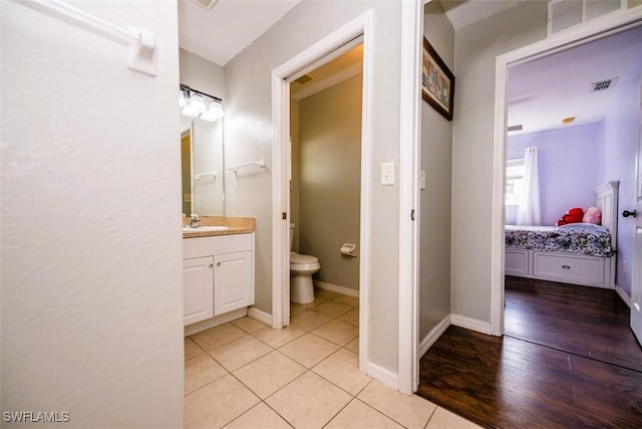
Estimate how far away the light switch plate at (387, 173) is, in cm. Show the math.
Endpoints: (388, 161), (387, 185)
True span ≈ 12.3 cm
Span in pixels = √((388 - 387)² + (185 - 161)²) = 24 px
Focal length ≈ 240 px
Depth = focal length × true span / span in pixels = 240 × 12.3 / 24 = 123.0 cm
